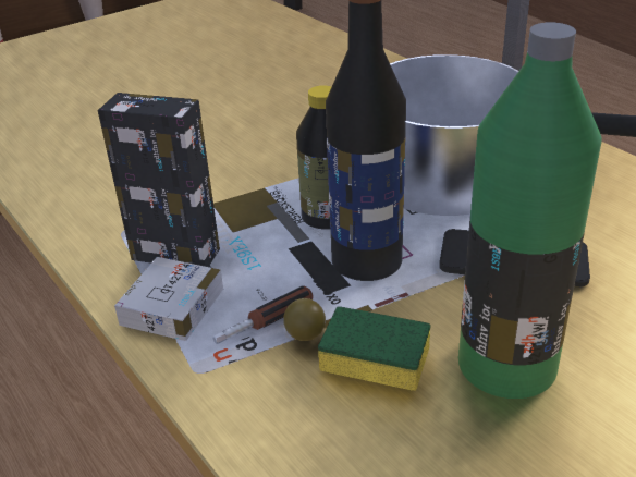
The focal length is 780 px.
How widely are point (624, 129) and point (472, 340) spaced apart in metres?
0.297

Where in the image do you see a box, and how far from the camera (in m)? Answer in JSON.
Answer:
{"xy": [170, 298], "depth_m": 0.755}

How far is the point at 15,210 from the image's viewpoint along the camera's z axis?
3.115ft

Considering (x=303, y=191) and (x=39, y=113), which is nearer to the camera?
(x=303, y=191)

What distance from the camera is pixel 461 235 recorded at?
0.853 metres

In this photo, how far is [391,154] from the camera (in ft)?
2.392

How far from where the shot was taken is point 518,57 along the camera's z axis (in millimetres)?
2609

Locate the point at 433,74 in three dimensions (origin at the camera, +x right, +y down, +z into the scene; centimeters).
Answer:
(15.0, -21.2, 100.5)

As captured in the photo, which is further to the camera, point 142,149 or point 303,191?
point 303,191

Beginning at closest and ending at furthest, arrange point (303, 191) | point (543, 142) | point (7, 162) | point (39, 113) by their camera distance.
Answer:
point (543, 142) < point (303, 191) < point (7, 162) < point (39, 113)

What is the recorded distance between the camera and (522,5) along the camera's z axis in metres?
2.500

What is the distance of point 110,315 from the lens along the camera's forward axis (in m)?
0.782

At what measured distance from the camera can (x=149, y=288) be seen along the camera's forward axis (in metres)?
0.770

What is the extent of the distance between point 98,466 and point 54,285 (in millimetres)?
694

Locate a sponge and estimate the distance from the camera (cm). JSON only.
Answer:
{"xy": [375, 347], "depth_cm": 68.3}

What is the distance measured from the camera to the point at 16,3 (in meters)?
2.430

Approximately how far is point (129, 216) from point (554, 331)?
44.3 cm

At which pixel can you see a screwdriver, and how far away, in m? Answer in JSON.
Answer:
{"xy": [265, 314], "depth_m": 0.745}

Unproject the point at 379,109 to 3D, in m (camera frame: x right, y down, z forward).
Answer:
(0.055, -0.116, 0.700)

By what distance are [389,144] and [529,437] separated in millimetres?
284
